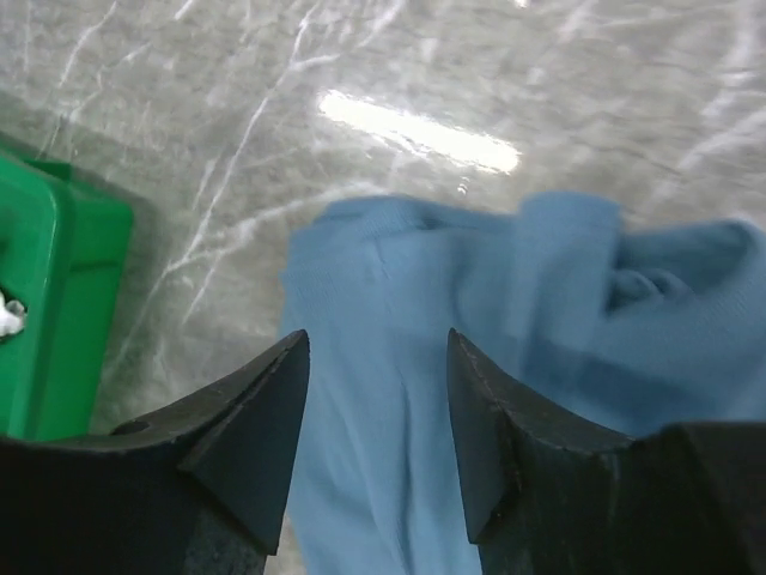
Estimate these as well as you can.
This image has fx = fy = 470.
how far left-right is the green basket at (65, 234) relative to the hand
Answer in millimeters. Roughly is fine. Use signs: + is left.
170
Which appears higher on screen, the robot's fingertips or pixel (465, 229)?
Pixel (465, 229)
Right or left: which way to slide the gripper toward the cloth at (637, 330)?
right
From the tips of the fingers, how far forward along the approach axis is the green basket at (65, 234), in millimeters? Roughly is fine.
97
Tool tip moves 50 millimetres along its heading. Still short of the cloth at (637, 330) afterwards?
No
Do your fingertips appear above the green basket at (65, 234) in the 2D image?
No
